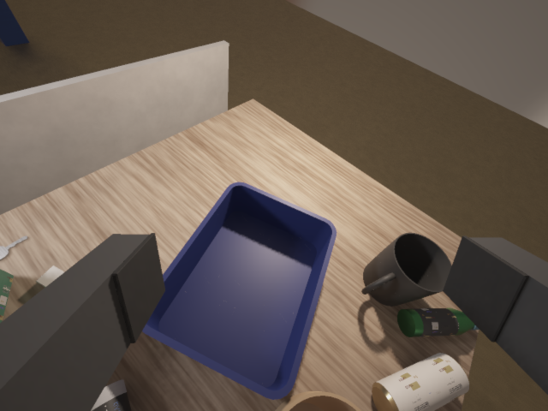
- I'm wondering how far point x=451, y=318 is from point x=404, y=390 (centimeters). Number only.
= 15.8
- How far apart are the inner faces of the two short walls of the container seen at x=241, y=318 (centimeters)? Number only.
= 24.7
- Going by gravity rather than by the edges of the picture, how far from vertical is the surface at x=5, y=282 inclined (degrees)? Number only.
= 0
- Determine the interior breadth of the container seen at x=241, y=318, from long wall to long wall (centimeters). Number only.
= 18.9
